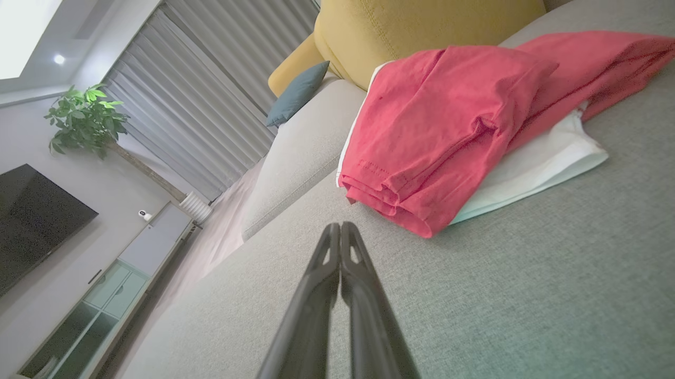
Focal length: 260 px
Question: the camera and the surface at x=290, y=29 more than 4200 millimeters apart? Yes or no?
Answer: no

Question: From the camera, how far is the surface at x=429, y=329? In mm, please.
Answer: 161 millimeters.

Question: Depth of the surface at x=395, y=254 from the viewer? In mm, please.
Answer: Roughly 212 millimeters from the viewpoint.

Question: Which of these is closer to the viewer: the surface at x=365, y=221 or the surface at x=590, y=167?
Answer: Closer: the surface at x=590, y=167

